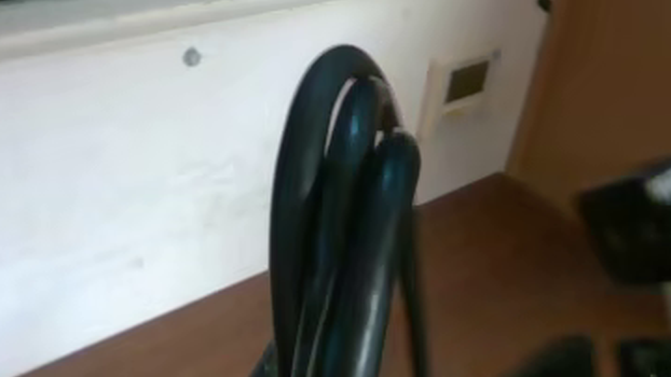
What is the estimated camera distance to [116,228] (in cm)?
63.2

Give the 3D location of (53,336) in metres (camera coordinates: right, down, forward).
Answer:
(-0.308, 0.161, 0.660)

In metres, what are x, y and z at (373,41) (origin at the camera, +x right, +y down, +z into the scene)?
(0.045, -0.175, 0.714)

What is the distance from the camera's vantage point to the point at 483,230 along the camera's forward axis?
0.933 metres

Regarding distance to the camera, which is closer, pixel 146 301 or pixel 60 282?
pixel 60 282

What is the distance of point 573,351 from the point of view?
25.5 centimetres

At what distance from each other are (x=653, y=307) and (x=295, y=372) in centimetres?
88.4

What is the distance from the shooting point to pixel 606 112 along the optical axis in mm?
884

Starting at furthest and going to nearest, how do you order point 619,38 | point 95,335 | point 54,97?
point 619,38, point 95,335, point 54,97

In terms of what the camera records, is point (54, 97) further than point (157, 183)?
No

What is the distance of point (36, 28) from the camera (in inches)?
19.51

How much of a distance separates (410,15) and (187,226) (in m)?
0.365

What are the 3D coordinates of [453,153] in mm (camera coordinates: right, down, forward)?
(183, -55, 944)

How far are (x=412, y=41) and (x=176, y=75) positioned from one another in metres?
0.317

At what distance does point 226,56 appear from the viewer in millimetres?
600

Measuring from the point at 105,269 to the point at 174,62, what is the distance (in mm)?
243

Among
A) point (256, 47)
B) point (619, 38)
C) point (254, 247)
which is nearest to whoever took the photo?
point (256, 47)

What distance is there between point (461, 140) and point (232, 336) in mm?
453

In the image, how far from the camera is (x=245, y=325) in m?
0.745

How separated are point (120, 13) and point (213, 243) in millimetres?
303

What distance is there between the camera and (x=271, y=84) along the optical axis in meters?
0.655

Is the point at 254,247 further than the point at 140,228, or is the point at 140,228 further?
the point at 254,247

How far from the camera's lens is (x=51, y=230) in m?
0.586
